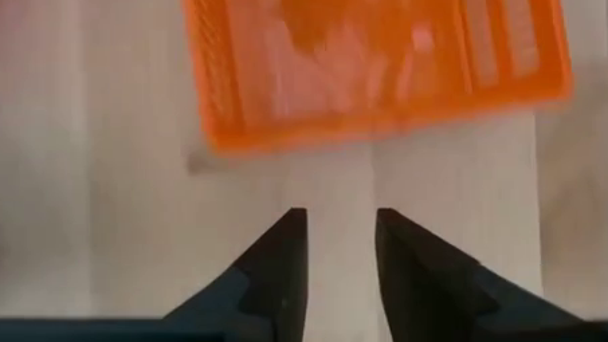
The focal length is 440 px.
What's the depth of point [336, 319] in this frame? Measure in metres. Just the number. 0.220
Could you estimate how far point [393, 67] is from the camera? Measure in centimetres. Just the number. 22.3
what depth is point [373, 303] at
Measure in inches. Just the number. 8.8
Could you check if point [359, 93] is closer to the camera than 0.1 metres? No
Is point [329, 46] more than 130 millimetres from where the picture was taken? Yes
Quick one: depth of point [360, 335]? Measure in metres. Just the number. 0.222
